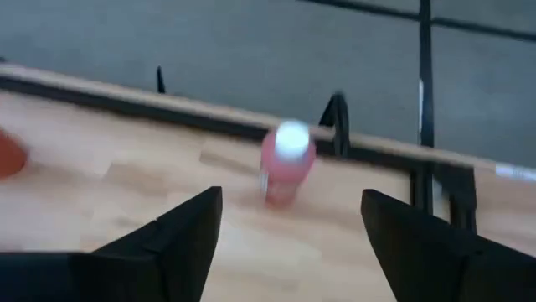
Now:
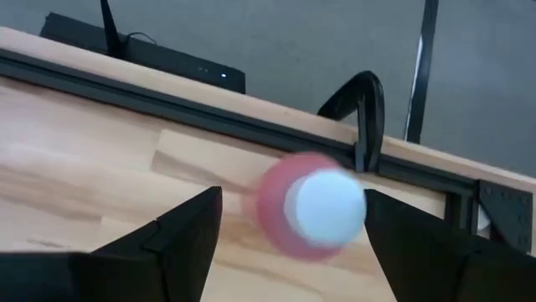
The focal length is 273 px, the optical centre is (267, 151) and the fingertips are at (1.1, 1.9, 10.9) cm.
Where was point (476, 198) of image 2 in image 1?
[428, 173]
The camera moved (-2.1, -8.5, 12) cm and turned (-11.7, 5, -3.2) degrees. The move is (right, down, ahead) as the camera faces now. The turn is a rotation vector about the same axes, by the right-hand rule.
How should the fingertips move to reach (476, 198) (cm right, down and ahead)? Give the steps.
Same point in image 1: (428, 173)
Lens distortion: small
With the camera's turn undone = (428, 173) rotated by (11.7, -5, 3.2) degrees = (398, 125)
Disparity in x = 398 - 476 = -78 px
Pixels from centre = 398 - 267 = 131 px
Depth = (focal length × move right - pixels from centre × move ahead) / disparity = (273 × (-2.1) - 131 × 12) / (-78) = (-573.3 - 1572) / (-78) = -2145.3 / (-78) = 27.5 cm
Right of the camera = (x - centre x) × depth / focal length = (476 - 267) × 27.5 / 273 = 21.1 cm
Down from the camera = (y - centre y) × depth / focal length = (198 - 151) × 27.5 / 273 = 4.7 cm
Offset = (right, down, depth) - fingertips = (21.1, 4.7, 27.5) - (1.1, 1.9, 10.9) = (20.0, 2.8, 16.6) cm
Between the fingers? no
